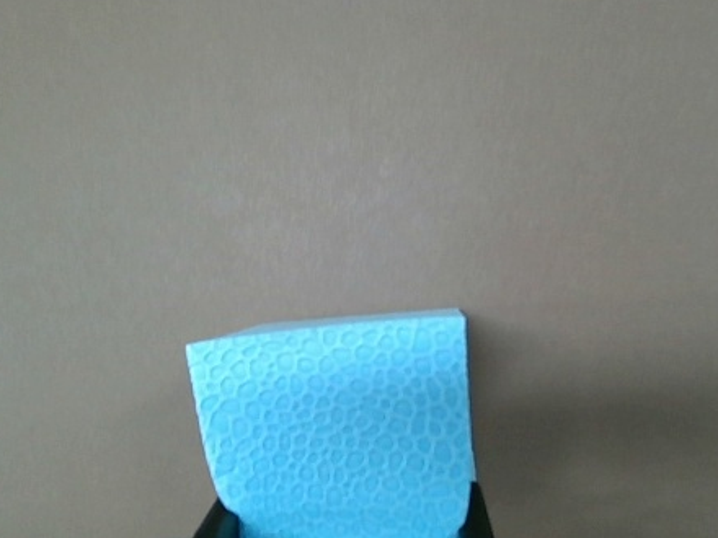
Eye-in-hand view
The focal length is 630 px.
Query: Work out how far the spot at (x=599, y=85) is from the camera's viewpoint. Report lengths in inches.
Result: ~7.3 in.
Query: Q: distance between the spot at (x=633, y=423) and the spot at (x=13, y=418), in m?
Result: ~0.198 m.
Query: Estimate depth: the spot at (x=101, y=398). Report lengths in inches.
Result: ~8.2 in.
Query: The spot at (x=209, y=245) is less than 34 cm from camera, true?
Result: Yep.
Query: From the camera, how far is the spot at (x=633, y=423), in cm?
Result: ~18.0 cm.
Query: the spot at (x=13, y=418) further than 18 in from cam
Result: Nope.
